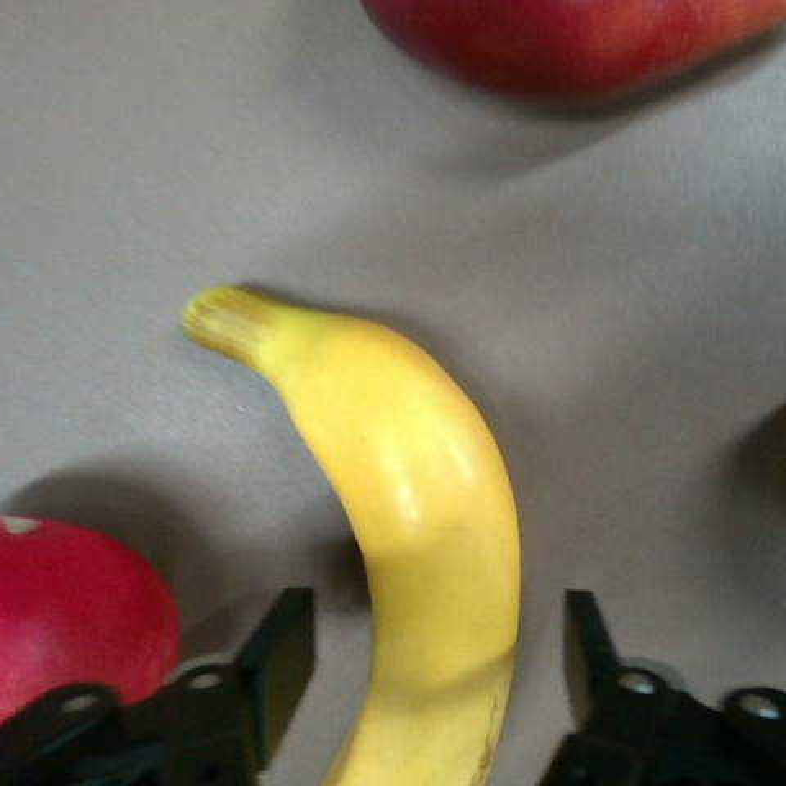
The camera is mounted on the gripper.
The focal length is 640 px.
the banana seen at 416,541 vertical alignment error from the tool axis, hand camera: up 3.4 cm
